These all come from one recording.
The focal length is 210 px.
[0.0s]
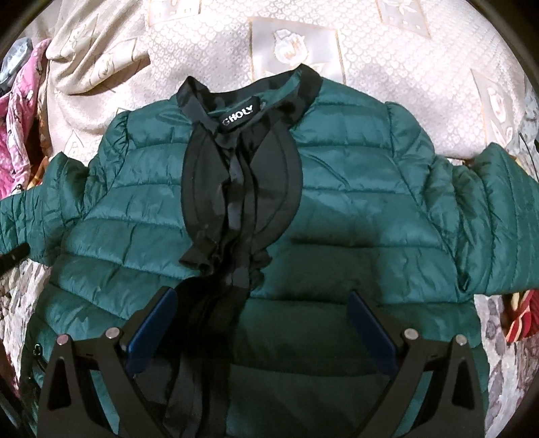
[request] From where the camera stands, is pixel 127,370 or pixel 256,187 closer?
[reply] pixel 127,370
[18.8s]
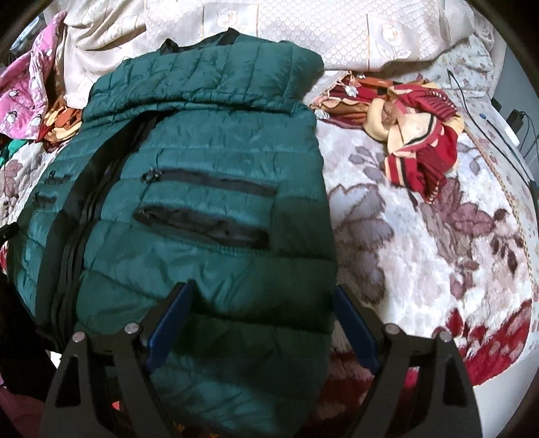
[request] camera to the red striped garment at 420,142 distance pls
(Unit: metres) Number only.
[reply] 0.201
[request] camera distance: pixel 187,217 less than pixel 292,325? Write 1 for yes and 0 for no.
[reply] 0
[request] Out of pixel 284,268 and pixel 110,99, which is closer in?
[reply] pixel 284,268
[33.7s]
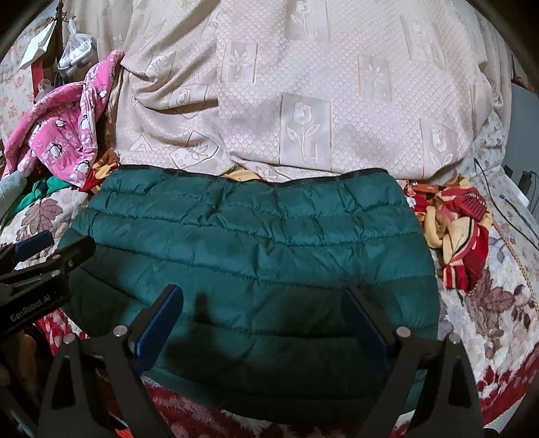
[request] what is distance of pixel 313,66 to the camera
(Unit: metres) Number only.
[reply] 0.371
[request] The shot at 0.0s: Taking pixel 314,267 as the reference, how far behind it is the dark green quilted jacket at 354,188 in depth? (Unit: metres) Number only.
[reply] 0.029
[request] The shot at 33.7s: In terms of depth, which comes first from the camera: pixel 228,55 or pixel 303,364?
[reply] pixel 303,364
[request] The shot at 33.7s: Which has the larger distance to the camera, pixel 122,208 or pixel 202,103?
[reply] pixel 202,103
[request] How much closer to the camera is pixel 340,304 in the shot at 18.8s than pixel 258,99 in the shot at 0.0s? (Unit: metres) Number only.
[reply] 0.096
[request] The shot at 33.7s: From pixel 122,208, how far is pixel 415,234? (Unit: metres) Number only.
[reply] 0.338
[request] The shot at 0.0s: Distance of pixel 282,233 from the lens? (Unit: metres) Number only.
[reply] 0.167
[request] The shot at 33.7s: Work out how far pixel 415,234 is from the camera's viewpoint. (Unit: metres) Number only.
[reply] 0.168
